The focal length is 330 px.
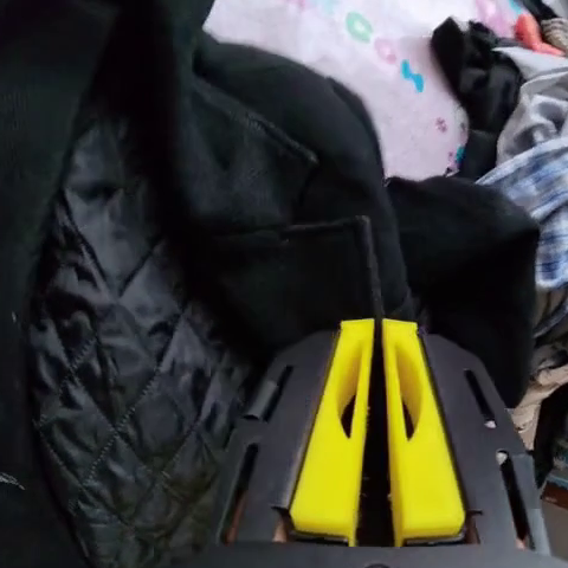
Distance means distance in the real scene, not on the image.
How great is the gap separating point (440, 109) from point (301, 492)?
502 millimetres

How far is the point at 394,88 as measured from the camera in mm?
363

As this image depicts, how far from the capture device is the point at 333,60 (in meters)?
0.318

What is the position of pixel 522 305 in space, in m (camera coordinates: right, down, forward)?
(0.274, 0.019, 0.318)

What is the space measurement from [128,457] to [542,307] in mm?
529

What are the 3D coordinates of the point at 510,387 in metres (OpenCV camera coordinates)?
(0.292, 0.132, 0.349)

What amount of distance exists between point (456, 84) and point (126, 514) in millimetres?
629

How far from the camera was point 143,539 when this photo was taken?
0.196 metres

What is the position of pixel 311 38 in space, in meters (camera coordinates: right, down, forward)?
(0.014, -0.259, 0.303)

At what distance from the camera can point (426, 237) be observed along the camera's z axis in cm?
26.3

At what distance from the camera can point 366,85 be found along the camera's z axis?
0.342 metres

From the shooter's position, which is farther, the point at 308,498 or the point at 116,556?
the point at 116,556

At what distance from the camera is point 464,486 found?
0.054 metres

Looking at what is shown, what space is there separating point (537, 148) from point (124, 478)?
22.45 inches

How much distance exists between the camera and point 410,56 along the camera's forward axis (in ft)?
1.220

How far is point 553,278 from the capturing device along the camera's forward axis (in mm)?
345

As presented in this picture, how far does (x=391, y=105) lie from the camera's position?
36.2cm

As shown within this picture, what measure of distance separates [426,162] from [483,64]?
0.225 metres

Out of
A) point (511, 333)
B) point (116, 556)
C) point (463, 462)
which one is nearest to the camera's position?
point (463, 462)

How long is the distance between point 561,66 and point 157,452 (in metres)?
0.728

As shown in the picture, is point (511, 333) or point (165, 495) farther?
point (511, 333)

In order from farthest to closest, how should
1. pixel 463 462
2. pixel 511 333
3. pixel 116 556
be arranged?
pixel 511 333 → pixel 116 556 → pixel 463 462

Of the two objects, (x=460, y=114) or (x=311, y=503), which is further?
(x=460, y=114)
